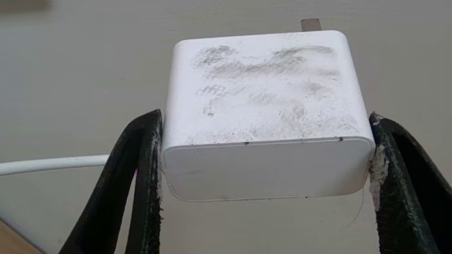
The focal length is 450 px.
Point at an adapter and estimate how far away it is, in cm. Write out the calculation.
Position in the image: (264, 114)
Edge pixels: (164, 121), (365, 111)
Size in the image = √((365 - 164)² + (121 - 111)²) = 201 px
Real size ≈ 5.5 cm
Depth = focal length · real size / size in the image = 450 · 5.5 / 201 = 12.3 cm
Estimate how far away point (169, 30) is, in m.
0.24
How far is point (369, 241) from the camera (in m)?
0.48
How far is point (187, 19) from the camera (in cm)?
23.5
